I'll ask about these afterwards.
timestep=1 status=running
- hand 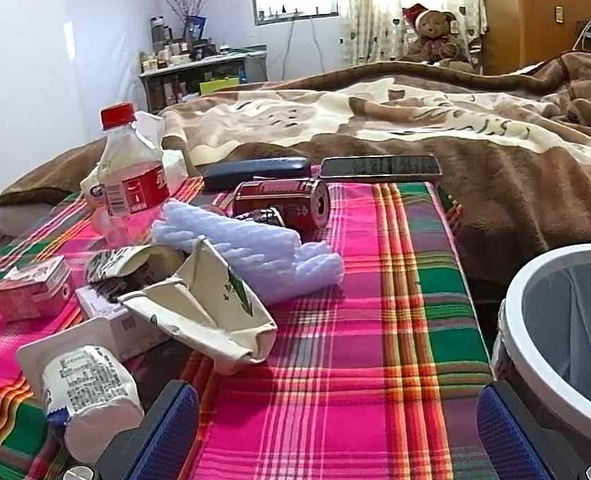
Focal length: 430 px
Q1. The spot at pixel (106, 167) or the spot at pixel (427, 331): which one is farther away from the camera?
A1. The spot at pixel (106, 167).

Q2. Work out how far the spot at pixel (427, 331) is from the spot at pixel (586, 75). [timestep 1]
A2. 1594 millimeters.

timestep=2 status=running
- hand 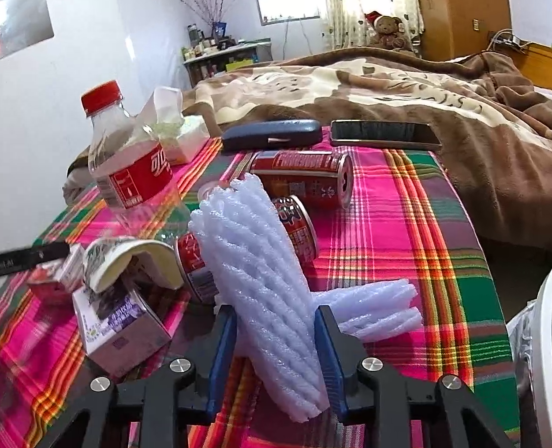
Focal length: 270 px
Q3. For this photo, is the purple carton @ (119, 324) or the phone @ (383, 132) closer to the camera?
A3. The purple carton.

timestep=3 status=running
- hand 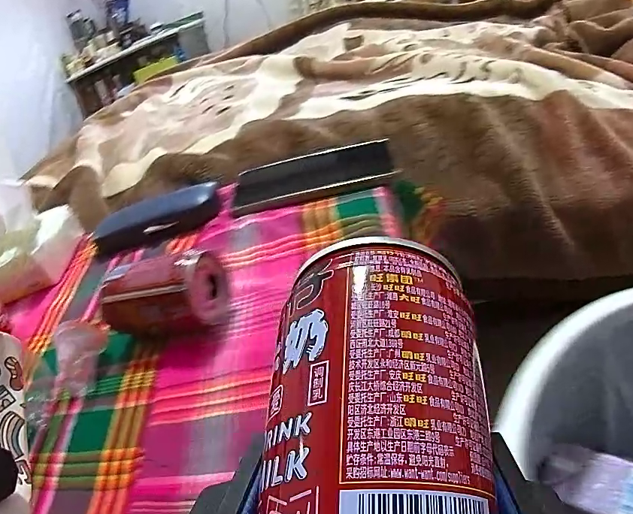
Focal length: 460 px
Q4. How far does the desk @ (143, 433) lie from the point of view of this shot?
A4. 242 millimeters.

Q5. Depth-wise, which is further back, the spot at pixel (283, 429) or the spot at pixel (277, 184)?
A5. The spot at pixel (277, 184).

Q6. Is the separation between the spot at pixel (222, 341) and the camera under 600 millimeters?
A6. Yes.

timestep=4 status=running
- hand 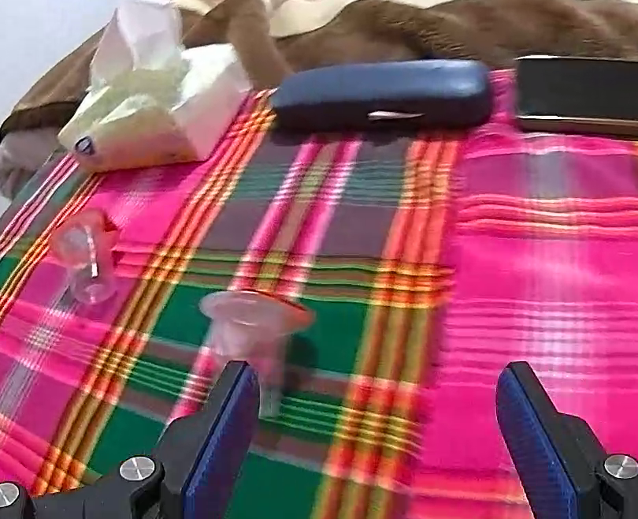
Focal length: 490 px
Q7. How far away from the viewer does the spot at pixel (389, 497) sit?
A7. 148 millimeters.

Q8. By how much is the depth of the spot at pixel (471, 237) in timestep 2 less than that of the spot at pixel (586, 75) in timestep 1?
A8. 1100 millimeters.

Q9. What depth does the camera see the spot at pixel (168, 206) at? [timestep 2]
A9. 197 millimeters.

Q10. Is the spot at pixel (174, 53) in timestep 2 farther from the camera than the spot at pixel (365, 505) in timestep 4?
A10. Yes.

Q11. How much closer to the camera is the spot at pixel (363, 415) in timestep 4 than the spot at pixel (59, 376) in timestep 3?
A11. 138 millimeters.

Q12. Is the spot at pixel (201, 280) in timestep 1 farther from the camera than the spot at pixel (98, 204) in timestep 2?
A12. No.

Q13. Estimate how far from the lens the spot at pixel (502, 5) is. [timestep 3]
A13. 1282 millimeters.

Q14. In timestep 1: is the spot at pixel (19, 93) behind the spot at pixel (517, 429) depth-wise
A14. Yes.

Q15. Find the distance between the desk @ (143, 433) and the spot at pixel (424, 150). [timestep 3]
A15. 489 millimeters.

